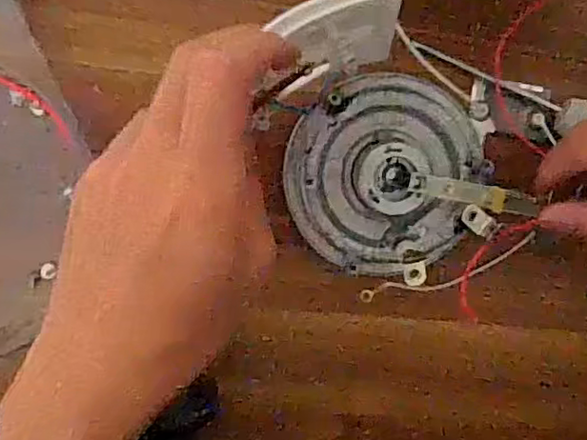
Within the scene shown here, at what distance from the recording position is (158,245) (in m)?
0.217

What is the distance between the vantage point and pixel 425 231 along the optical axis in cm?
32.9

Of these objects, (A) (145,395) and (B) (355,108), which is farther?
(B) (355,108)

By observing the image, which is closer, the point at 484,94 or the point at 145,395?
the point at 145,395

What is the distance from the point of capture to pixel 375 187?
317mm

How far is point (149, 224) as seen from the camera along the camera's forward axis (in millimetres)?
218

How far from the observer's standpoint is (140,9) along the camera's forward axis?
13.33 inches

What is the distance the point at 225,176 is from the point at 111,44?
0.524ft

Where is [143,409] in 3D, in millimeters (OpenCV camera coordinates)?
(-55, 71, 247)

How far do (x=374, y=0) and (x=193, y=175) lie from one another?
11.0 centimetres

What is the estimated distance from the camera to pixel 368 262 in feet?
1.093

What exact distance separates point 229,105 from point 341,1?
0.074m

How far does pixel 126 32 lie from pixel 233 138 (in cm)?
15.6

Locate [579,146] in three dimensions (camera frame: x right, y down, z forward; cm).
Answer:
(12.3, -3.2, 24.2)

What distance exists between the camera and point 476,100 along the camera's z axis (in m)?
0.331

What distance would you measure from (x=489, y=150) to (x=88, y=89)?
0.223 m

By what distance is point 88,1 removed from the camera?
0.331 metres

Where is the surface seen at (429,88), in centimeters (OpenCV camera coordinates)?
(7.5, -7.3, 32.1)

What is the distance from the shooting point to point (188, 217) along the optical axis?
214 millimetres
